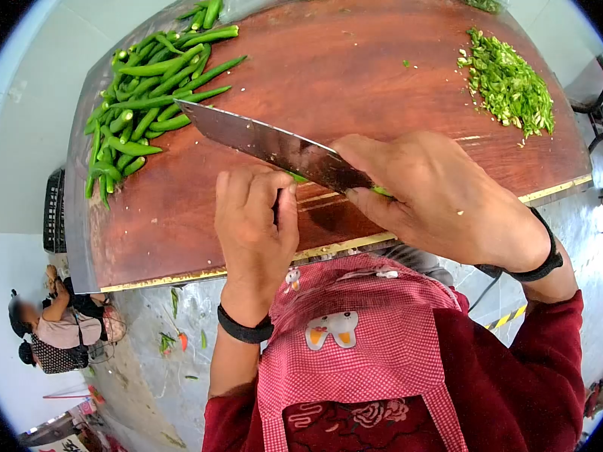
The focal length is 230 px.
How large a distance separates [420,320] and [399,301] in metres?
0.061

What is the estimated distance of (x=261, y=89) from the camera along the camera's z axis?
250mm

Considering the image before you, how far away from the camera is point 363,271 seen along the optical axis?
0.333 metres

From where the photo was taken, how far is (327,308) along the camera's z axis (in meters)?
0.308

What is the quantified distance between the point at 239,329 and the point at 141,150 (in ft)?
0.842

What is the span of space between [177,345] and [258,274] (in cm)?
131.4

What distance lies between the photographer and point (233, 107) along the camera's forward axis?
0.849ft

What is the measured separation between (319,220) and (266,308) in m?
0.104

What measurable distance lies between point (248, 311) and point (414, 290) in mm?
220

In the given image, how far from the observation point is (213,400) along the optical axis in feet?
0.740

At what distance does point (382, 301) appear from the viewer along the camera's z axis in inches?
11.21

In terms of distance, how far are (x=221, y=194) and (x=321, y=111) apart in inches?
5.63

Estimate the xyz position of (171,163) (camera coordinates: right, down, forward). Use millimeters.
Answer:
(-177, -85, 272)

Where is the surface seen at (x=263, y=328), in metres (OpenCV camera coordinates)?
(-0.042, 0.110, 0.229)

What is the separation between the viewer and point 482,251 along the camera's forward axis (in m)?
0.094

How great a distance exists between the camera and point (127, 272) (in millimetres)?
289

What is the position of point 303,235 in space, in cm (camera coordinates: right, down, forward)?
(0.3, 0.9, 23.9)

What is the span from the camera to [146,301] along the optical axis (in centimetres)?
111.4
